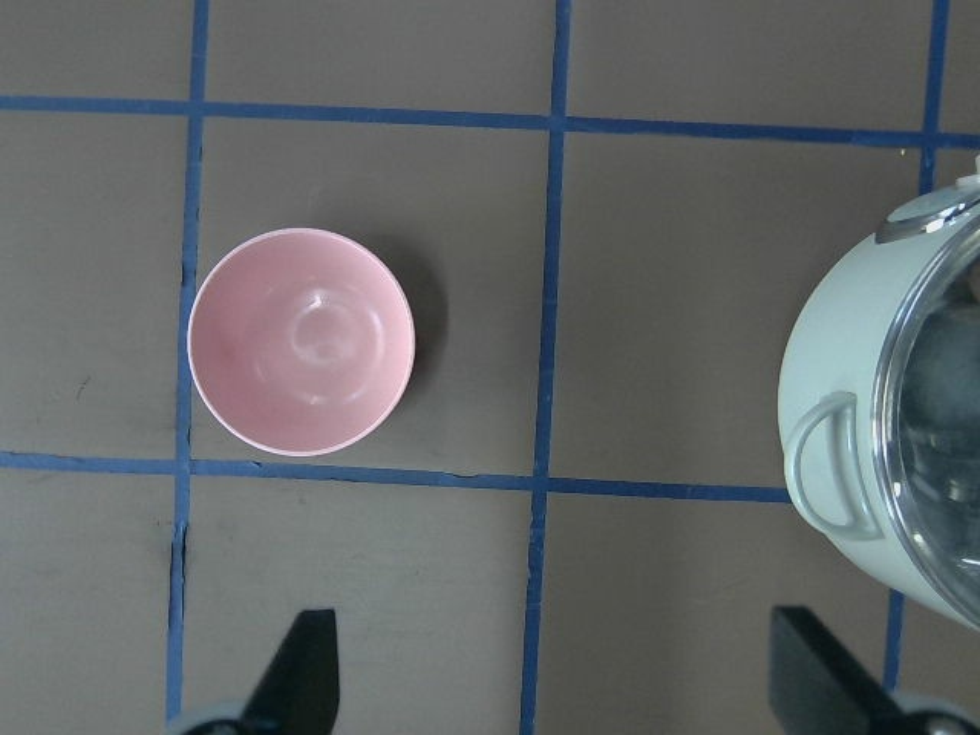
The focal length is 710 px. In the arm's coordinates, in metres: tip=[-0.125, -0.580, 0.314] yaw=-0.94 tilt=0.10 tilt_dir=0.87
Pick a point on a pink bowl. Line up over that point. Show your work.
Pink bowl: pixel (300, 333)
Spot straight below the gripper: (524, 451)
Offset right in the picture ≈ -0.146 m
Offset up in the picture ≈ 0.080 m
Picture right, in the arm's axes = (cos(yaw), sin(yaw)) = (cos(-0.94), sin(-0.94)) = (0.590, -0.808)
Picture up, in the arm's axes = (-sin(yaw), cos(yaw)) = (0.808, 0.590)
Move = offset right * picture right + offset up * picture up = -0.146 * (0.590, -0.808) + 0.080 * (0.808, 0.590) = (-0.021, 0.165) m
Target = tip + move = (-0.125, -0.580) + (-0.021, 0.165) = (-0.146, -0.415) m
Length of the move = sqrt((-0.021)^2 + 0.165^2) = 0.166 m
Lined up before the move (within 0.02 m)? 0.166 >= 0.02, so no
